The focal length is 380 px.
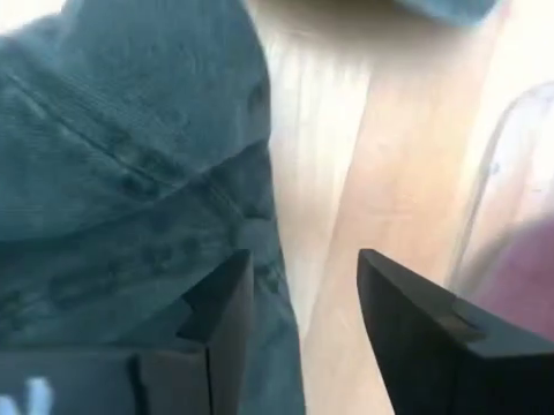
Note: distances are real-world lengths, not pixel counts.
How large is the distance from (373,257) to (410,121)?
0.08m

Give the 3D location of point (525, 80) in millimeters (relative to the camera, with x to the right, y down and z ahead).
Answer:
(105, -54, 159)

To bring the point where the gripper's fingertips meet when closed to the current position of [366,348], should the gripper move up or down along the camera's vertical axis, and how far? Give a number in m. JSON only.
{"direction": "down", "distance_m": 0.044}

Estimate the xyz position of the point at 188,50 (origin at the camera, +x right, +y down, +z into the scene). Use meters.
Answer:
(-0.024, -0.042, 0.099)

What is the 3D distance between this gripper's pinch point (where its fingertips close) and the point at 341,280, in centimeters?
5.4

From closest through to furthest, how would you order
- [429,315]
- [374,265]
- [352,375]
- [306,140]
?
[429,315] < [374,265] < [306,140] < [352,375]

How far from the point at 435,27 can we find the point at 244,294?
5.07 inches

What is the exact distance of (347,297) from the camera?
160 mm

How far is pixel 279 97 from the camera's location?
0.458ft

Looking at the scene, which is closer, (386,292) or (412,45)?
(386,292)

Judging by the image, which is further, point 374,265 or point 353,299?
point 353,299

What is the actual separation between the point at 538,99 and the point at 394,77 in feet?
0.22

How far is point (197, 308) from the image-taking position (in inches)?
2.71

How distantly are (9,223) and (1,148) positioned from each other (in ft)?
0.07

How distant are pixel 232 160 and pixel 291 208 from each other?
36mm

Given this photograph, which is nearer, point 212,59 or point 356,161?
point 212,59

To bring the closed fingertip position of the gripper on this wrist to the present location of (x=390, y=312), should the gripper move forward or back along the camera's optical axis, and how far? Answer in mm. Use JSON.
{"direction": "back", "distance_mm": 26}

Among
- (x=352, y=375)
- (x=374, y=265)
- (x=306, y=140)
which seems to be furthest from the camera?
(x=352, y=375)

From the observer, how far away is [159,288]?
0.12 metres

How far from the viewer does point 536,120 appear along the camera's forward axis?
164mm

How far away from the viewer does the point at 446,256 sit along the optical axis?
16.6 centimetres

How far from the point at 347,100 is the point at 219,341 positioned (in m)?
0.11

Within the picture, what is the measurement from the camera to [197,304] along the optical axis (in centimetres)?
7.0

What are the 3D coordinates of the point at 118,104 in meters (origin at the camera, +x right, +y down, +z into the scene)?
(-0.042, -0.028, 0.098)

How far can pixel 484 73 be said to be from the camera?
0.508 feet

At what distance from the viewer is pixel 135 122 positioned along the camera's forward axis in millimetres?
103

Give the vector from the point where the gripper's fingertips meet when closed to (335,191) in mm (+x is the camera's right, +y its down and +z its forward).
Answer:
(16, -25, 41)
